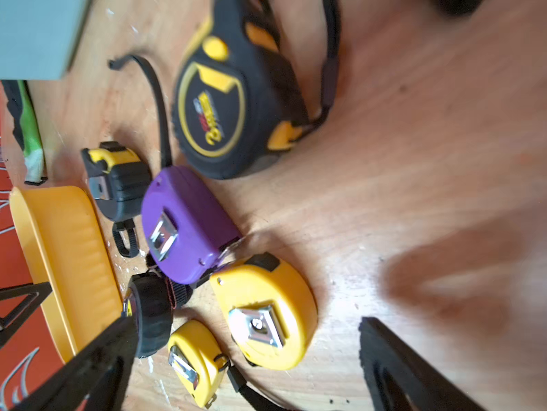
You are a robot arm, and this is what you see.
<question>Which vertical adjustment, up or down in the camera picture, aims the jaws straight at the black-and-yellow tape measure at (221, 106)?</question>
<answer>Up</answer>
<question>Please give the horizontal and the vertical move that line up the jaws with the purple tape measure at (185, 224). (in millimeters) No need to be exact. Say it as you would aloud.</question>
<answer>Left forty-two millimetres and up twelve millimetres</answer>
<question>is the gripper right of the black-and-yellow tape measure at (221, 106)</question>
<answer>Yes</answer>
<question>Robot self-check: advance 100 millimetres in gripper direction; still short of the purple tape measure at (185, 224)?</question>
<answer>No</answer>
